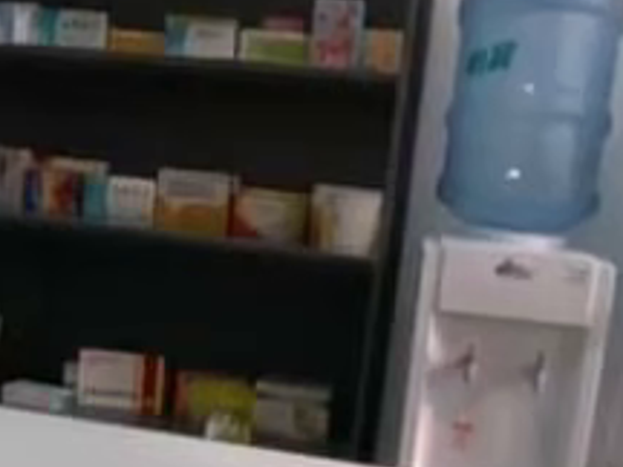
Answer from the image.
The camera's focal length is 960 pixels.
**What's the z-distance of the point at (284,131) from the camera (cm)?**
191.1 cm.

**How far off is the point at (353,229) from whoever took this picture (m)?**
It's 1.670 m away.

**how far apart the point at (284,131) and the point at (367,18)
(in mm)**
I'd say 258 mm.

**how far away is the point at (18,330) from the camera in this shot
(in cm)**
Looks like 201.3 cm.

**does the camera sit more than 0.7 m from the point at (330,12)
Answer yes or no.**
yes

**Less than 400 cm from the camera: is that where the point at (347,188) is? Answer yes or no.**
yes

